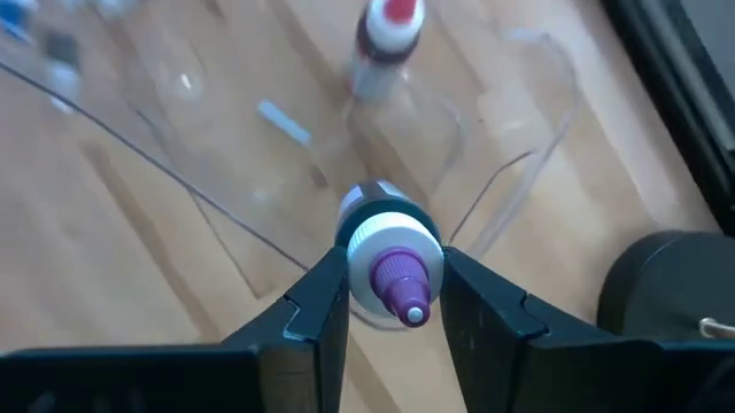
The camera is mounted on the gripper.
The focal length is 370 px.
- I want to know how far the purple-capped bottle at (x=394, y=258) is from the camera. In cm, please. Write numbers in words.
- nine centimetres
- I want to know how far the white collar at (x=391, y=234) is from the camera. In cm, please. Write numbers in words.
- ten centimetres
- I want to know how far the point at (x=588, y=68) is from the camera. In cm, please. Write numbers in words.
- thirty-one centimetres
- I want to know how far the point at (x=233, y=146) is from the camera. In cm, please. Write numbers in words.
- twenty-seven centimetres
